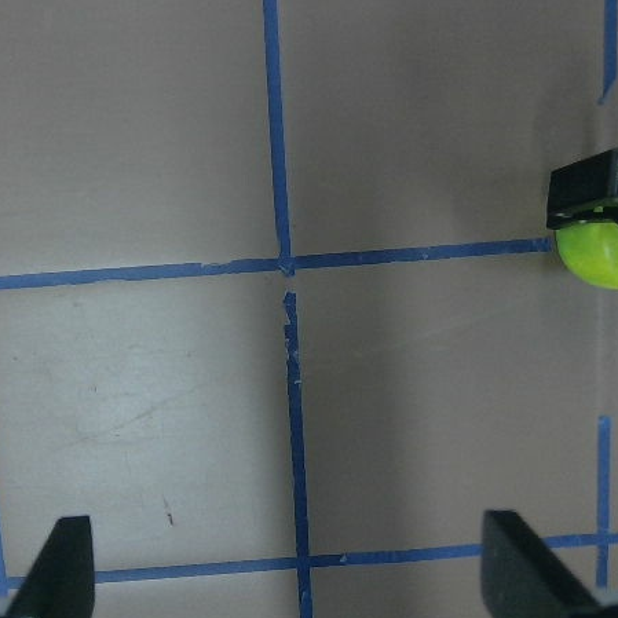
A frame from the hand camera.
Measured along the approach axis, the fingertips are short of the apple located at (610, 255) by 10 in.
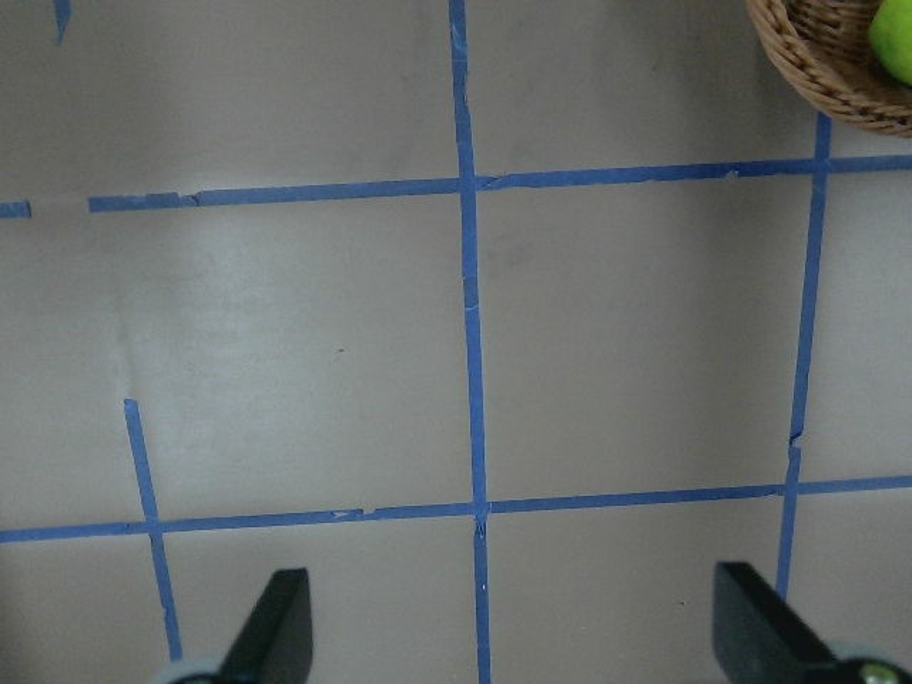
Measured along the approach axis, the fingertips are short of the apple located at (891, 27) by 9 in.
